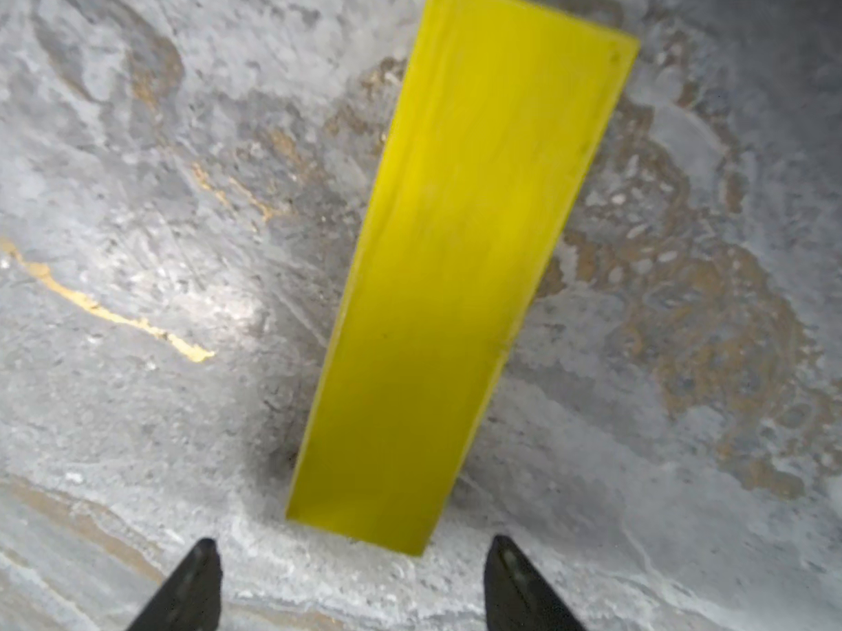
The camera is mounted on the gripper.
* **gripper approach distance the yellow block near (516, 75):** 8 mm.
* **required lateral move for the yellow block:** Right.
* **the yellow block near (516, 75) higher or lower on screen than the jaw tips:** Higher.
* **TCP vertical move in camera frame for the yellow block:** Up.
